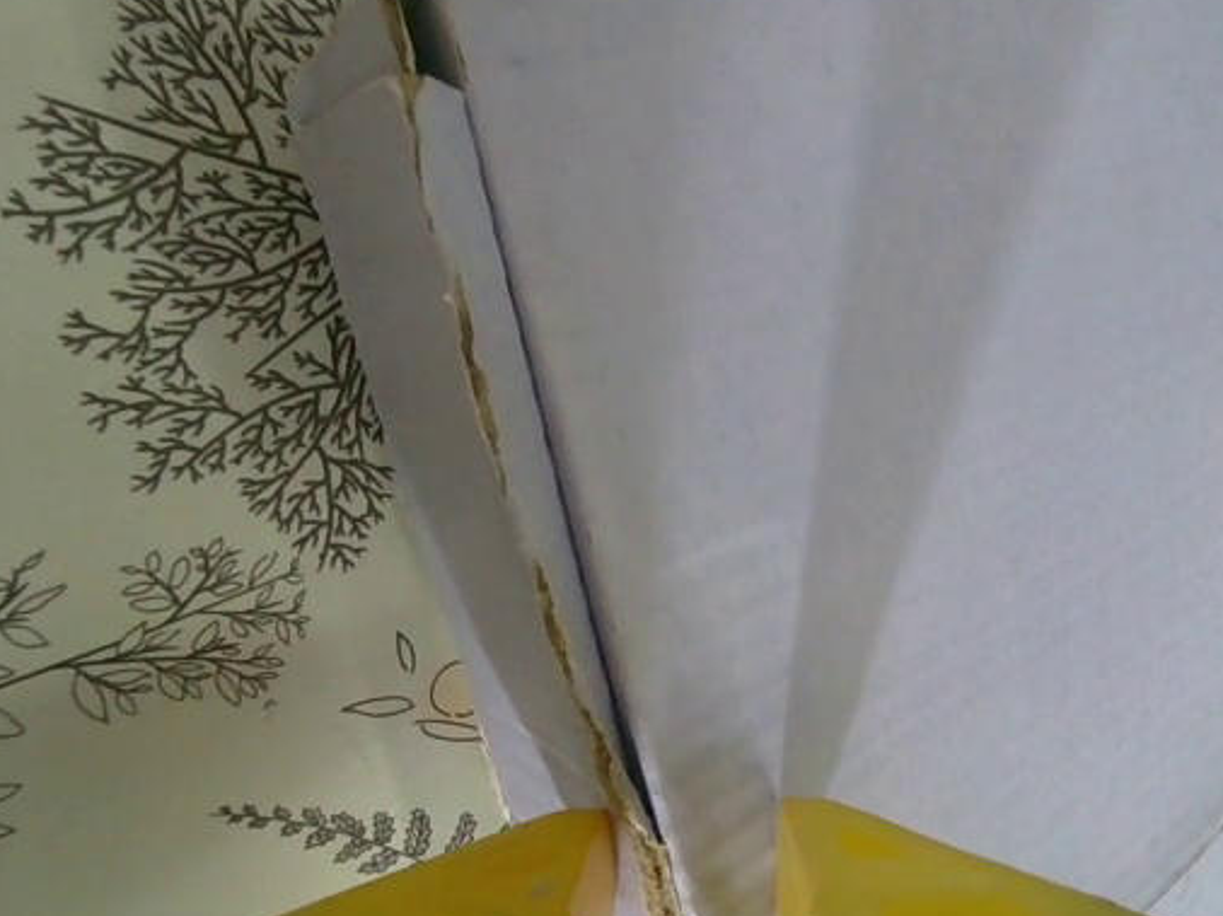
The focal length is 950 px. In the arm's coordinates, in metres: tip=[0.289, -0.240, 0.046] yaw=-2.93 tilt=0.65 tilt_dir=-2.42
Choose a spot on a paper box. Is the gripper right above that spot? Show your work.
Paper box: at (922, 325)
Where the gripper would land: (686, 846)
Offset right in the picture ≈ 0.035 m
Offset up in the picture ≈ 0.052 m
Picture right, in the arm's axes = (cos(yaw), sin(yaw)) = (cos(-2.93), sin(-2.93)) = (-0.978, -0.210)
Picture up, in the arm's axes = (-sin(yaw), cos(yaw)) = (0.210, -0.978)
Move = offset right × picture right + offset up × picture up = 0.035 × (-0.978, -0.210) + 0.052 × (0.210, -0.978) = (-0.023, -0.058) m
Target = tip + move = (0.289, -0.240) + (-0.023, -0.058) = (0.266, -0.298) m
Length of the move = √((-0.023)² + (-0.058)²) = 0.062 m
Lined up (within 0.02 m)? 0.062 ≥ 0.02, so no
